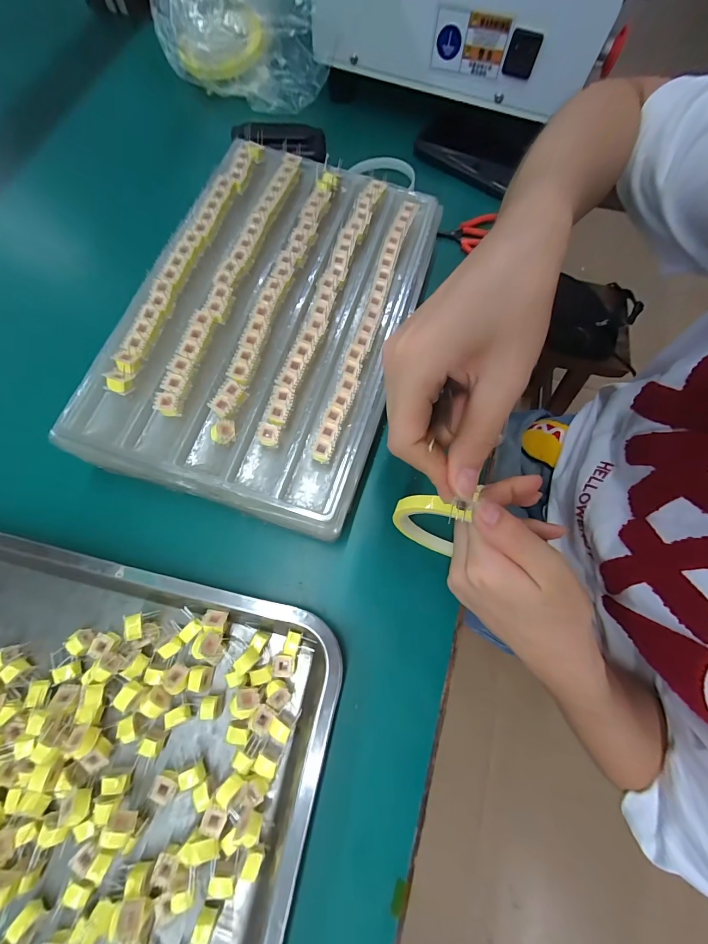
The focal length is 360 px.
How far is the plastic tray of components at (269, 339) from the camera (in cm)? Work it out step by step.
Edge pixels: (300, 157), (193, 494)
Actual size ≈ 28.7 cm
Apparent size = √((300 - 193)² + (494 - 157)²) = 354 px
Distance from the camera = focal length · actual size / apparent size = 360 · 28.7 / 354 = 29.2 cm
